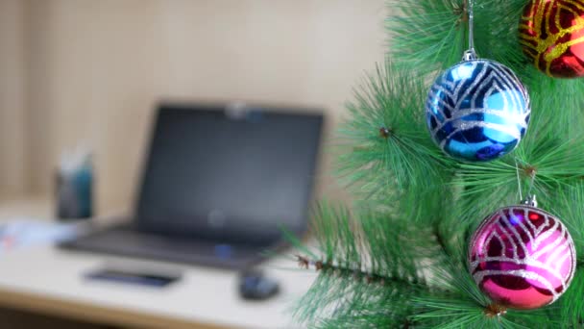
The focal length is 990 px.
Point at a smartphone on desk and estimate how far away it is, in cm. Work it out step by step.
Location: (133, 277)
Edge pixels: (85, 274), (179, 279)
Span in pixels = √((179 - 85)² + (279 - 274)²) = 94 px
Real span ≈ 13.0 cm
Depth = focal length × real span / span in pixels = 990 × 13.0 / 94 = 136.9 cm
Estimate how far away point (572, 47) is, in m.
0.774
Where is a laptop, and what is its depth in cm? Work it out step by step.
Location: (218, 185)
Edge pixels: (66, 248), (322, 125)
Span in pixels = √((322 - 66)² + (248 - 125)²) = 284 px
Real span ≈ 48.5 cm
Depth = focal length × real span / span in pixels = 990 × 48.5 / 284 = 169.1 cm
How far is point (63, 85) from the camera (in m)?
1.985
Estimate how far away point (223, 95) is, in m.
1.837
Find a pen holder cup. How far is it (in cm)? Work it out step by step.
Location: (75, 194)
Edge pixels: (72, 218), (79, 168)
Span in pixels = √((79 - 72)² + (218 - 168)²) = 50 px
Real span ≈ 8.8 cm
Depth = focal length × real span / span in pixels = 990 × 8.8 / 50 = 174.2 cm
